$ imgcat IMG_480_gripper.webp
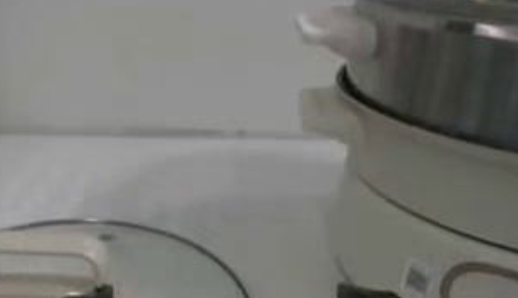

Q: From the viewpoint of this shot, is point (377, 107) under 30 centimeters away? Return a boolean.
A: False
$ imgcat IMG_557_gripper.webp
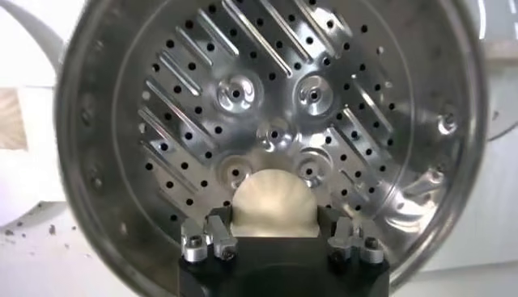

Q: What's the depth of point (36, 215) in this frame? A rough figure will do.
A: Approx. 37 centimeters.
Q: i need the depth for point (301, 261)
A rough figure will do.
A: Approx. 14 centimeters.
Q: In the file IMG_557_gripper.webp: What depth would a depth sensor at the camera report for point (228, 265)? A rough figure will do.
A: Approx. 14 centimeters.
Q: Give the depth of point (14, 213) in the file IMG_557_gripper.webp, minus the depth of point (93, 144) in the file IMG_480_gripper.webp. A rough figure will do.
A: -33 centimeters.
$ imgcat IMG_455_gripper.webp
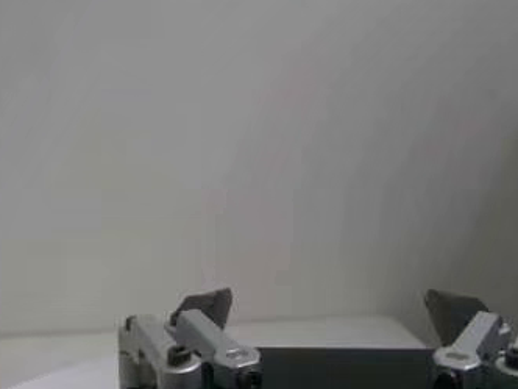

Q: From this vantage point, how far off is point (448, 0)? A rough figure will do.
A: Approx. 68 centimeters.
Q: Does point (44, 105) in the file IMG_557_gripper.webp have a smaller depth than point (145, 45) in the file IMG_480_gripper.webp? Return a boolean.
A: True
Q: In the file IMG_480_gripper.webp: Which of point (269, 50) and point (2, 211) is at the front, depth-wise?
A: Point (2, 211).
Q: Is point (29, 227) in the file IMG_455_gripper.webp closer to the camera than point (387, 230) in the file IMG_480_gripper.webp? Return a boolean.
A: False
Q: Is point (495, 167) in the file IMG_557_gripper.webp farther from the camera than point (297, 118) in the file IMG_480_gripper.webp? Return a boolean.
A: False
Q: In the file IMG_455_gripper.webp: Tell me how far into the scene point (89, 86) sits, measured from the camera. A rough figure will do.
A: Approx. 65 centimeters.
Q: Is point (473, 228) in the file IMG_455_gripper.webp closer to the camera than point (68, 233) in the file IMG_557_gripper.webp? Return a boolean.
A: False
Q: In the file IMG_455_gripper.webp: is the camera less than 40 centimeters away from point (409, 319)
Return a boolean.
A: False
